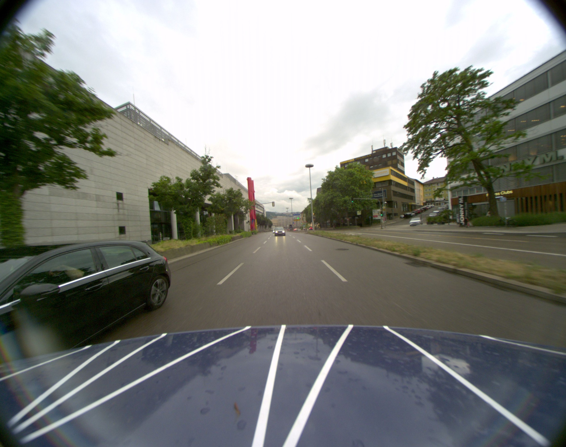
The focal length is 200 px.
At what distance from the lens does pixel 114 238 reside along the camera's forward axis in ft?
55.5

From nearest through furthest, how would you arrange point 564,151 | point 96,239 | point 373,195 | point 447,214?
point 96,239
point 564,151
point 447,214
point 373,195

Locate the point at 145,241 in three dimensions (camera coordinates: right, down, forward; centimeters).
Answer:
(-1430, 162, 2057)

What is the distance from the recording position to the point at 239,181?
72.3m

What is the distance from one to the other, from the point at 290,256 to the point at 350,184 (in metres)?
50.7

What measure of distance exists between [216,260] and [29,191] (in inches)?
282

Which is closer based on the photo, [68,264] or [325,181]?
[68,264]

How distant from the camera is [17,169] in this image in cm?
688

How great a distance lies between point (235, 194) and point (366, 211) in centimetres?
4480

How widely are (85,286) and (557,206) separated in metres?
36.1

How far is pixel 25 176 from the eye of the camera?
23.7 ft

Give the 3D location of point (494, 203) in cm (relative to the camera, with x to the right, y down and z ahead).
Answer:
(2304, -243, 2179)

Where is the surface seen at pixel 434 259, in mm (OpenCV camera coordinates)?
(5381, 1211, 7096)

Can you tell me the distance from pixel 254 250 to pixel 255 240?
9.46m

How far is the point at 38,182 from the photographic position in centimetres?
747

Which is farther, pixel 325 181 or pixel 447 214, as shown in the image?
pixel 325 181

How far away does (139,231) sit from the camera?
65.1 ft

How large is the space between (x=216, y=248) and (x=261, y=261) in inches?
286

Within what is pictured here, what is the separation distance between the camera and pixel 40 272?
2.26 m

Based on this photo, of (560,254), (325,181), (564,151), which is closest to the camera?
(560,254)

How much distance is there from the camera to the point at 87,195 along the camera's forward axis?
14.8 meters

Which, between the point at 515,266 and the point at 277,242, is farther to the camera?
the point at 277,242

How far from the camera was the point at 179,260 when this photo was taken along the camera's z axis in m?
9.63
